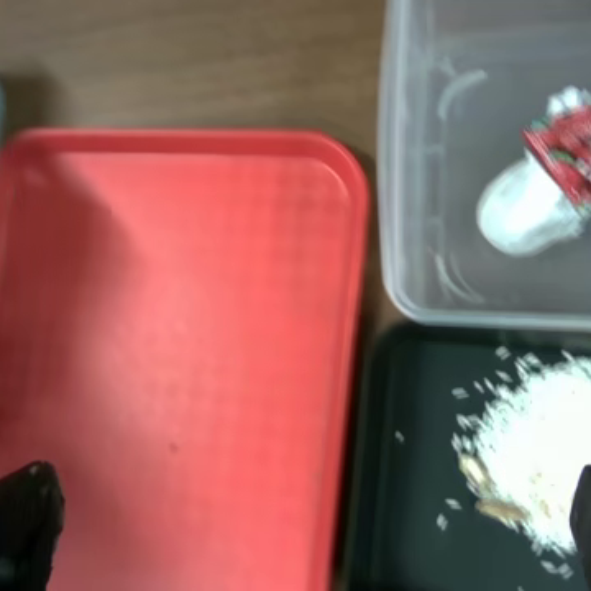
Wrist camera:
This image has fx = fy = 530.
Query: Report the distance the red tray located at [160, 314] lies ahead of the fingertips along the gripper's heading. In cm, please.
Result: 25.9cm
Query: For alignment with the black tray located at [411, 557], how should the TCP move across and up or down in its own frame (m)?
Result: right 0.055m, down 0.203m
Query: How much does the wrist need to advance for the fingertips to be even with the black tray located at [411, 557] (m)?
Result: 0.151m
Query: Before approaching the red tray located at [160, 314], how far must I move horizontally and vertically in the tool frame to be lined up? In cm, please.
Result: left 11.1cm, down 9.6cm
